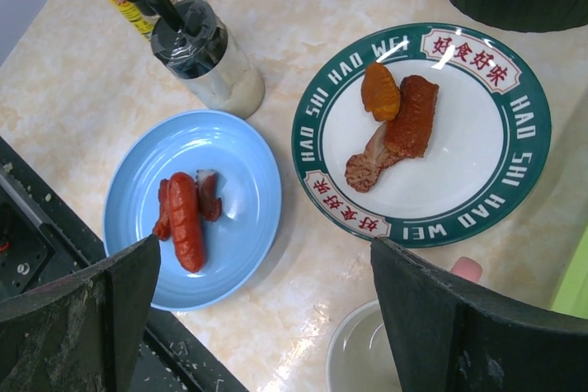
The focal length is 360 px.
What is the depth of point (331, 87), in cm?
33.7
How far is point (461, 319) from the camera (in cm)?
7.9
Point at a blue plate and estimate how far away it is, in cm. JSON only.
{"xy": [202, 139], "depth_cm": 37.8}
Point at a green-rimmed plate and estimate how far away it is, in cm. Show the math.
Position in the image: (442, 196)
Opposite edges: (292, 135), (550, 135)
Span in pixels = 550 − 292 = 258 px
True span ≈ 19.9 cm
Depth = focal length × true span ÷ span in pixels = 360 × 19.9 ÷ 258 = 27.8 cm
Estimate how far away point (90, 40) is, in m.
0.500
